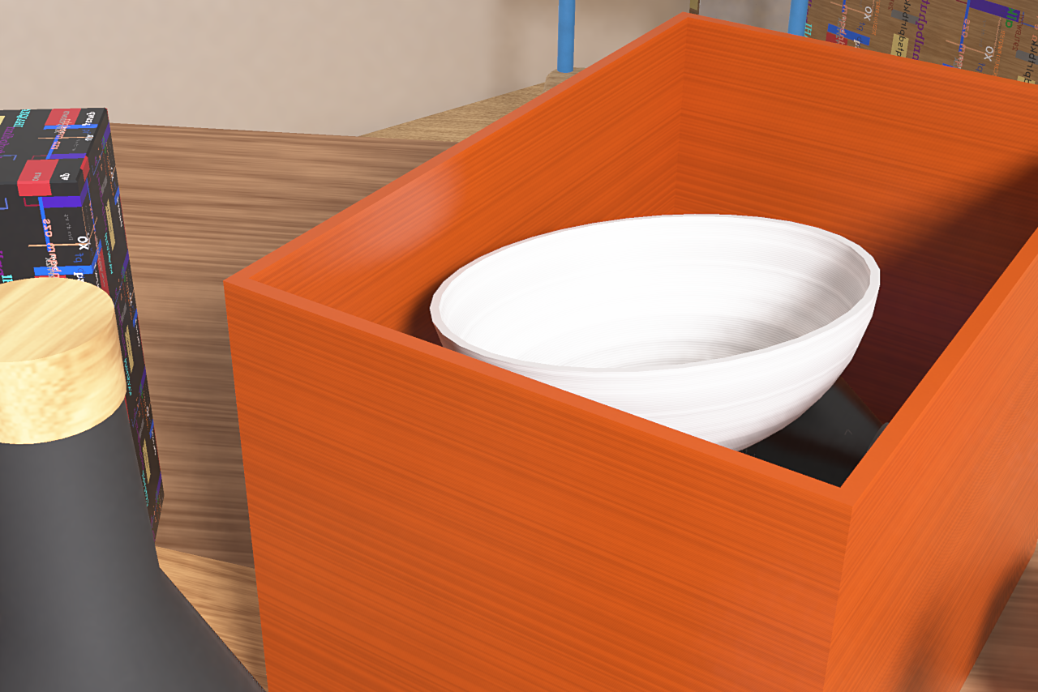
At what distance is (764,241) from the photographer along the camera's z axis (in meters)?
0.533

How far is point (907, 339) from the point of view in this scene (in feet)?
2.160

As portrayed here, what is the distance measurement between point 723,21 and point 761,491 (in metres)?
0.337

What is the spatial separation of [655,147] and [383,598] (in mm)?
279

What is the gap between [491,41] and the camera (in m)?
3.519

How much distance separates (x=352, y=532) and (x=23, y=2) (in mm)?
2556

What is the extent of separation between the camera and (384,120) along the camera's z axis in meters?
3.412

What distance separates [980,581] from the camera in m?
0.559

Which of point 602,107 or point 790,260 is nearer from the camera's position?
point 790,260

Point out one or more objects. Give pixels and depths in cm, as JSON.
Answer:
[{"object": "bowl", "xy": [671, 317], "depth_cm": 54.6}]

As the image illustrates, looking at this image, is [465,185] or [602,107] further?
[602,107]

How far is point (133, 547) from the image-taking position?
28.0cm

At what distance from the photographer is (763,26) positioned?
2848 millimetres

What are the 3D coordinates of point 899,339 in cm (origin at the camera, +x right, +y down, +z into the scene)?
(17.3, -0.3, 66.1)

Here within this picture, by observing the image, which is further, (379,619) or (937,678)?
(937,678)

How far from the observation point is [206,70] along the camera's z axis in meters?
3.058

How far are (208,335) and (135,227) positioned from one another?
154mm

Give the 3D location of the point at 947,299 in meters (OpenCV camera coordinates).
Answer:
(0.188, -0.020, 0.639)
